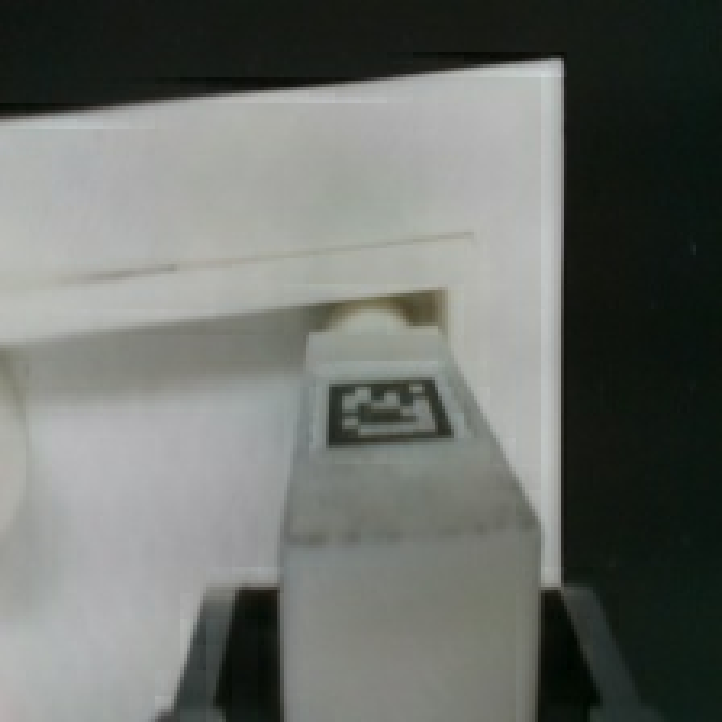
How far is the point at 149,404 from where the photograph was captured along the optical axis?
0.150 m

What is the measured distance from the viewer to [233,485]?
0.506 feet

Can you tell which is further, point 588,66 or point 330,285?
point 588,66

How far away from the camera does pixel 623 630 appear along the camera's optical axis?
16.4 centimetres

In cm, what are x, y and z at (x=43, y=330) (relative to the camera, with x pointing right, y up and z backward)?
(-7.7, 0.3, -12.2)

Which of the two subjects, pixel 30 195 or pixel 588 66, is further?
pixel 588 66

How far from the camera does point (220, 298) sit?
4.76 inches

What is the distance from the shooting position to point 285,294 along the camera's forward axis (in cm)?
12.1

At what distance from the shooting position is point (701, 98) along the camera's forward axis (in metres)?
0.144

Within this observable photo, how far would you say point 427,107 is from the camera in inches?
4.57

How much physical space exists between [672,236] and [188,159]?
0.134m

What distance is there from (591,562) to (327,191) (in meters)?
0.108

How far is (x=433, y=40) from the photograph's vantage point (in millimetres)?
141

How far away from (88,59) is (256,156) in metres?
0.058

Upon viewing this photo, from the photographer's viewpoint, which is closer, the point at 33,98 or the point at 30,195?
the point at 30,195

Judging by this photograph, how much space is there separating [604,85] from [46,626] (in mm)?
189

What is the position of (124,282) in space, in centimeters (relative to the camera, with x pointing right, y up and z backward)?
(-5.7, 1.0, -12.0)

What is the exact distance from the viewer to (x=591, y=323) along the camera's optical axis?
0.497 feet

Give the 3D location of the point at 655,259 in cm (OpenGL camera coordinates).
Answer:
(8.5, 1.6, -14.9)

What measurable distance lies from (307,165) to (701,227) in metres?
0.115
